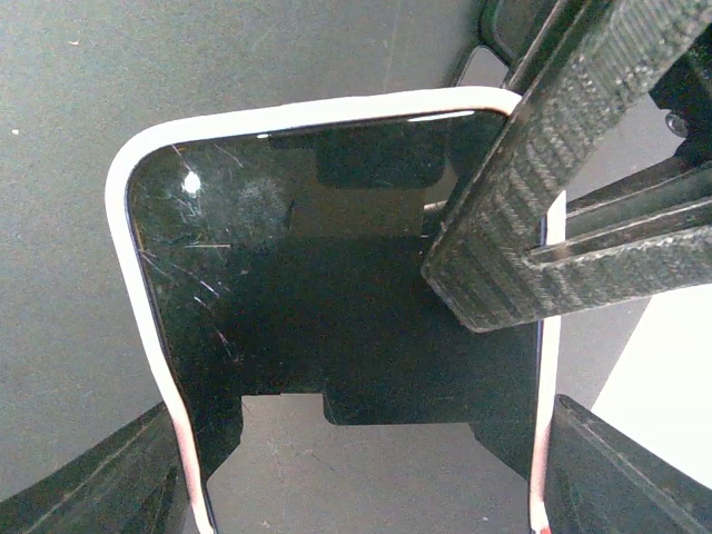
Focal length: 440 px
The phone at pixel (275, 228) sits 4.7 centimeters from the gripper's fingertips.
